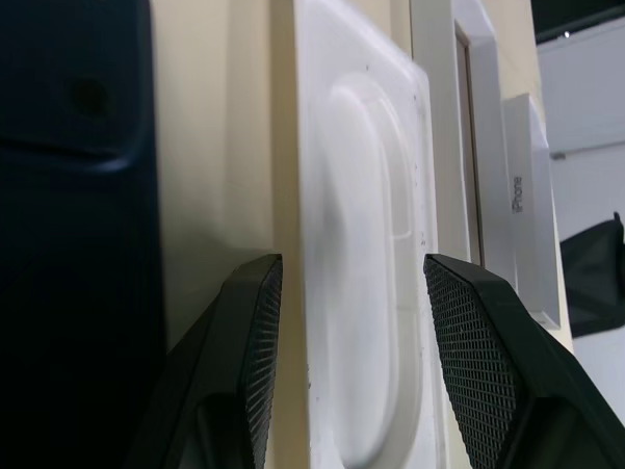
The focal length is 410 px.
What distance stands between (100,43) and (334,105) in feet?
0.273

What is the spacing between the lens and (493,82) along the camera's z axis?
0.274m

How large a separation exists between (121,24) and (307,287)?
0.071 meters

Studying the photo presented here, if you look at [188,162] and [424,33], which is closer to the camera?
[188,162]

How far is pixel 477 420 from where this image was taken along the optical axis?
0.072m

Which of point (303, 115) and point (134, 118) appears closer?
point (134, 118)

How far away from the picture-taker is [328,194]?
12.8cm

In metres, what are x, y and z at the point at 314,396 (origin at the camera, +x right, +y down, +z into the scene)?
(0.000, 0.040, 0.100)

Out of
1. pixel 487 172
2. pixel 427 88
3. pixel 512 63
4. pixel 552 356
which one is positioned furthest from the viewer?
pixel 512 63

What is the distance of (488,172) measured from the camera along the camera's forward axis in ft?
0.869

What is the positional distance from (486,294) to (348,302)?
6.4cm

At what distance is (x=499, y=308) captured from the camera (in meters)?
0.070

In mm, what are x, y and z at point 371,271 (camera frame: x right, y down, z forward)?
(22, 14, 150)

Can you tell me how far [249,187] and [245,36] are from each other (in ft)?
0.141

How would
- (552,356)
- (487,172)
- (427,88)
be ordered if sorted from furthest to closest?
(487,172)
(427,88)
(552,356)

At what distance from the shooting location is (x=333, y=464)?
105 mm

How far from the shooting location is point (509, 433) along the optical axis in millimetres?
61

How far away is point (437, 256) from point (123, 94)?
0.084 meters

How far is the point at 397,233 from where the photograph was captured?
0.166 meters

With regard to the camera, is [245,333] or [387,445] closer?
[245,333]

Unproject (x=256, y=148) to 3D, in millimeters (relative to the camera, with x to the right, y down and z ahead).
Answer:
(-15, -24, 112)

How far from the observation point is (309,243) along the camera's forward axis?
11.3cm

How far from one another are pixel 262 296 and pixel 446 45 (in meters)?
0.177
